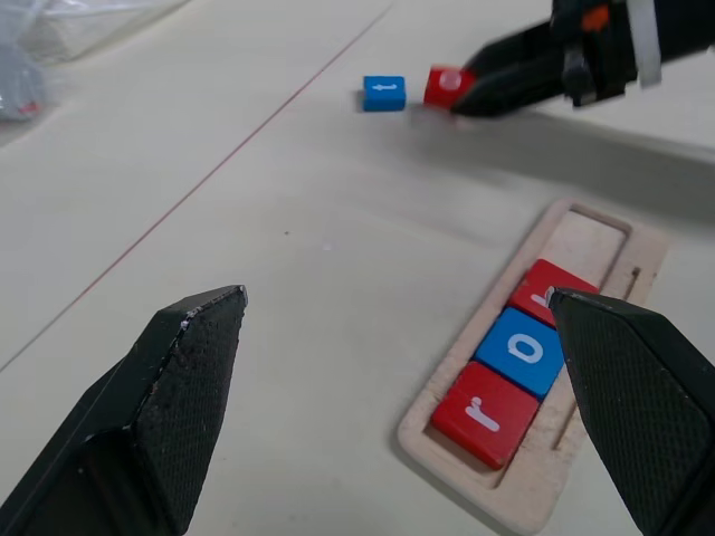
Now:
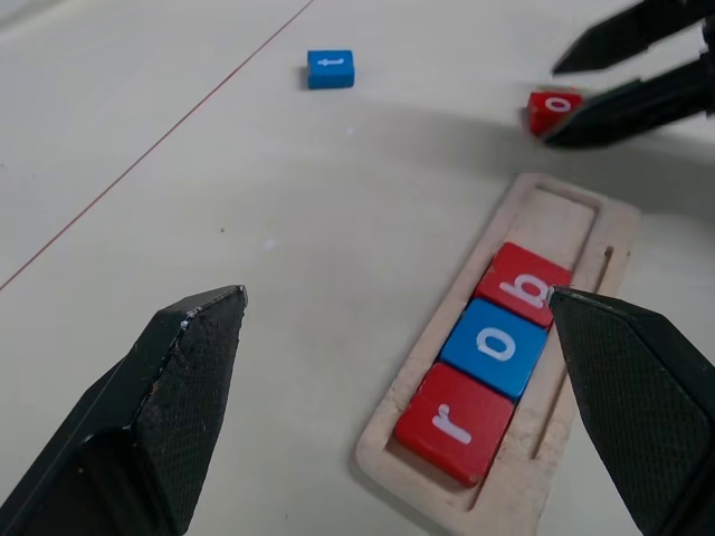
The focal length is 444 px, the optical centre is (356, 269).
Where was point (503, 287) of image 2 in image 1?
[534, 298]
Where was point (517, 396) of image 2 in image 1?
[542, 395]
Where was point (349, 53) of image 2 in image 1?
[401, 79]
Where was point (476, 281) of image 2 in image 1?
[510, 292]
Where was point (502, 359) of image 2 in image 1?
[530, 361]
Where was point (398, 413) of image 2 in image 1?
[436, 402]
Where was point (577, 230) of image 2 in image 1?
[606, 251]
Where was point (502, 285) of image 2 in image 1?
[533, 296]
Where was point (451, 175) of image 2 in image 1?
[492, 196]
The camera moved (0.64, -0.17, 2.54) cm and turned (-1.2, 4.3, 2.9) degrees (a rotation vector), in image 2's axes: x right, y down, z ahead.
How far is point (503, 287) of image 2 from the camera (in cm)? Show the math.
In image 1: (534, 298)
Lens distortion: small
Without the rotation = (534, 298) rotated by (1.2, -4.3, -2.9) degrees = (497, 280)
Disparity in y = 280 − 287 = -7 px, too small to triangulate
Depth ≈ 17.6 cm
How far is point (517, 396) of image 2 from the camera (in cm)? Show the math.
In image 1: (542, 395)
Lens distortion: small
Without the rotation = (542, 395) rotated by (1.2, -4.3, -2.9) degrees = (509, 373)
Disparity in y = 373 − 396 = -23 px
Pixels from centre = 373 − 269 = 104 px
Depth = (focal length × move down − pixels from centre × move ahead) ÷ disparity = (444 × (-0.17) − 104 × 2.54) ÷ (-23) = (-75.48 − 264.16) ÷ (-23) = -339.64 ÷ (-23) = 14.8 cm
